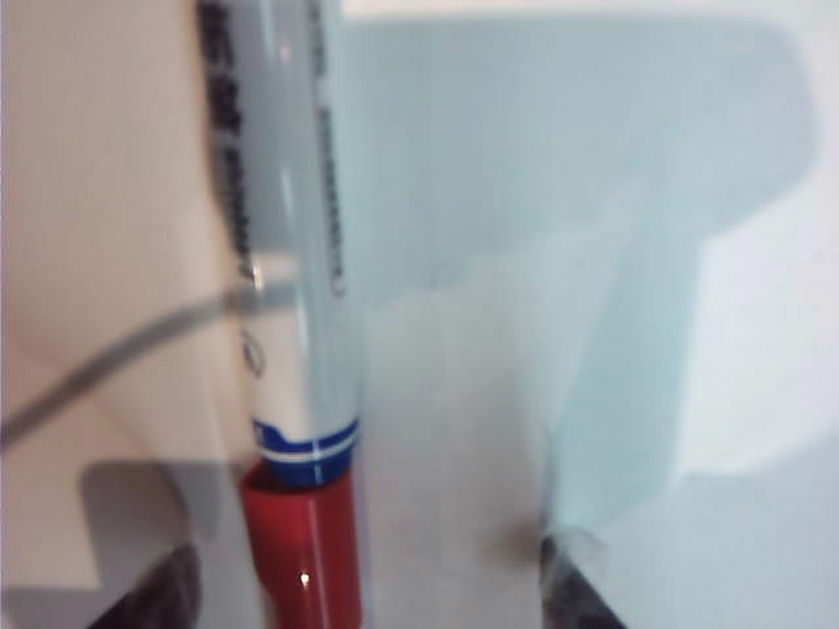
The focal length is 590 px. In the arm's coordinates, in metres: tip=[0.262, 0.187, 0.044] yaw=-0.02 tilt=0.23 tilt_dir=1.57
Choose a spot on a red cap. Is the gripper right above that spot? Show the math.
Red cap: at (302, 530)
Spot straight below the gripper: (377, 508)
Error right in the image: about -0.010 m
Error up in the image: about 0.006 m (as if seen from straight overhead; perspective puts the point's pixel below the landing spot)
Image right, in the arm's axes = (cos(yaw), sin(yaw)) = (cos(-0.02), sin(-0.02)) = (1.000, -0.020)
Image up, in the arm's axes = (-sin(yaw), cos(yaw)) = (0.020, 1.000)
Move = error right * image right + error up * image up = -0.010 * (1.000, -0.020) + 0.006 * (0.020, 1.000) = (-0.010, 0.006) m
New position = tip + move = (0.262, 0.187) + (-0.010, 0.006) = (0.252, 0.193) m
Distance to move = sqrt((-0.010)^2 + 0.006^2) = 0.012 m
Lined up (within 0.02 m)? 0.012 < 0.02, so yes
